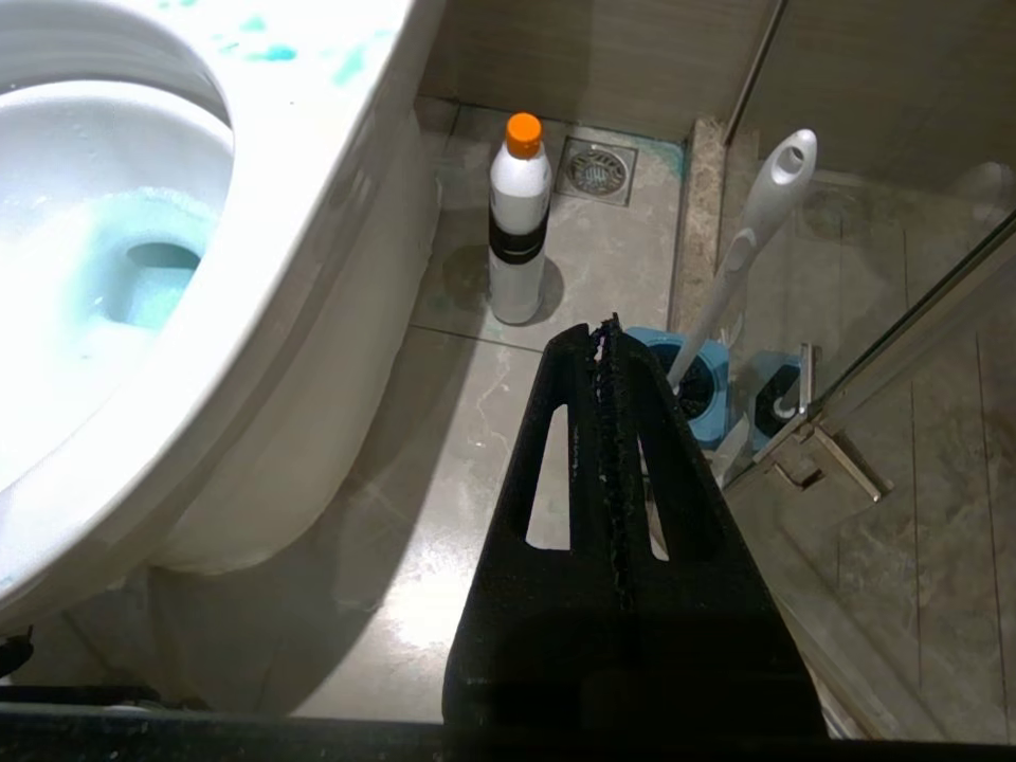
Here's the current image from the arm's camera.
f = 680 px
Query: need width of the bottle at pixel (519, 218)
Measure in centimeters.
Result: 5.5 cm
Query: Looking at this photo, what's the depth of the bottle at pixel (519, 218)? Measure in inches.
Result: 25.1 in
